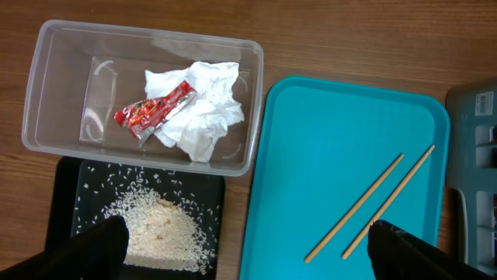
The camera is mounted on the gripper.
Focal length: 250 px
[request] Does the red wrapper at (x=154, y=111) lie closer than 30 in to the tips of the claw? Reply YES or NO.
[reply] YES
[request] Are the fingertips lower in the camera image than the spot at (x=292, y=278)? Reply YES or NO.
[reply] NO
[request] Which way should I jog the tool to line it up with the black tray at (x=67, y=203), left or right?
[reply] left
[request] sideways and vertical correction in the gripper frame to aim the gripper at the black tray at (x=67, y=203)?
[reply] left 11.9 in, then down 8.0 in
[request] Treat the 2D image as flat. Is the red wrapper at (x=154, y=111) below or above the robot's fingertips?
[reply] above
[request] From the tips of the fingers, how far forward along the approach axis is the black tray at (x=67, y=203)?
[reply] roughly 10.1 in
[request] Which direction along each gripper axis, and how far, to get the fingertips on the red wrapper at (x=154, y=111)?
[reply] left 6.0 in, then down 2.5 in, then forward 12.3 in
